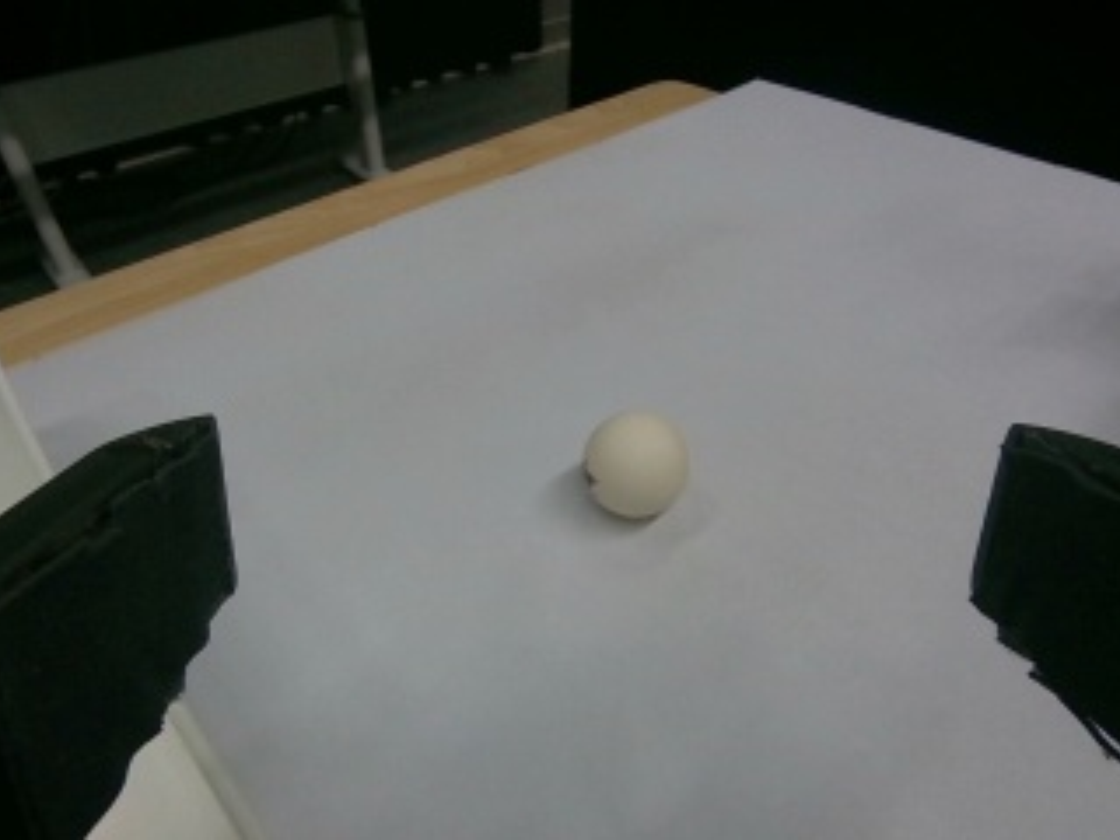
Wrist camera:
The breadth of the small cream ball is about 38mm.
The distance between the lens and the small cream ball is 272mm.
